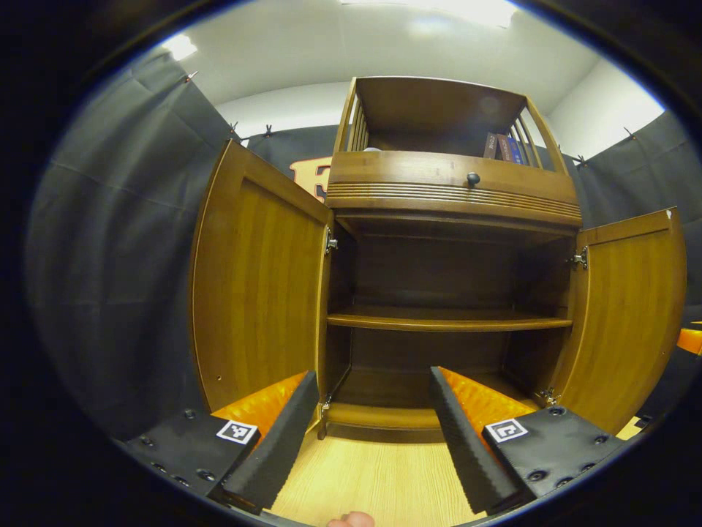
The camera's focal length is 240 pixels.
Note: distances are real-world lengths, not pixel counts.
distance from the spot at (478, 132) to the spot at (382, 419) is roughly 110.1 cm
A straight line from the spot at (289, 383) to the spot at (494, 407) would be 11.4 cm long.
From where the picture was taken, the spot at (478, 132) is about 67.3 cm away.
